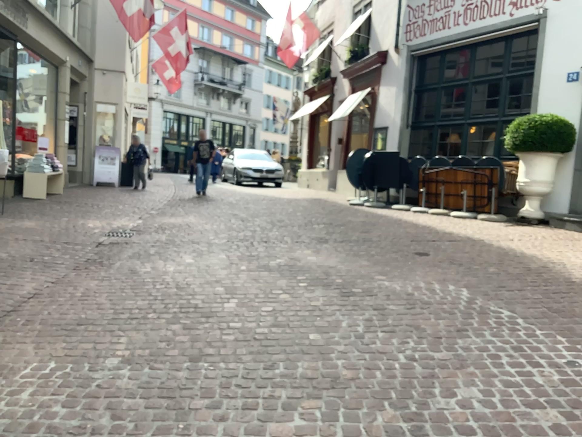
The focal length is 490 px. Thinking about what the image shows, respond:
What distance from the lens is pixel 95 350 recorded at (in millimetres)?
3010

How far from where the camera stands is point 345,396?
2479 mm

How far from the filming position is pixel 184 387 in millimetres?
2566

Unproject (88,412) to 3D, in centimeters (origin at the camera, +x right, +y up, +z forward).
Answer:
(-95, -92, 234)

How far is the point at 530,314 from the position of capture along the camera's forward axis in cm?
362

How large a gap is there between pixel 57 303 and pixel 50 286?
459 millimetres

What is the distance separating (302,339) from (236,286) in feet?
4.04

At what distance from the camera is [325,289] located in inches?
166

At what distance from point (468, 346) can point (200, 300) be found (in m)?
2.02

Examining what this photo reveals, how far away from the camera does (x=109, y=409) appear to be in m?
2.36

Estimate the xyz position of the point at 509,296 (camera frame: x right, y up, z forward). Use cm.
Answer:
(185, -64, 405)

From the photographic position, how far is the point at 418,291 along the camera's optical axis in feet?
13.7

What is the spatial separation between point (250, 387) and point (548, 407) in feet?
4.83

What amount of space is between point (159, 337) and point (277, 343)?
0.79 m

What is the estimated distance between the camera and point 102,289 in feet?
13.7

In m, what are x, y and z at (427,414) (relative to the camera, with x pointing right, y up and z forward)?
(0.67, -0.93, 2.32)

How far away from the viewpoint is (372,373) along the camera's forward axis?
107 inches
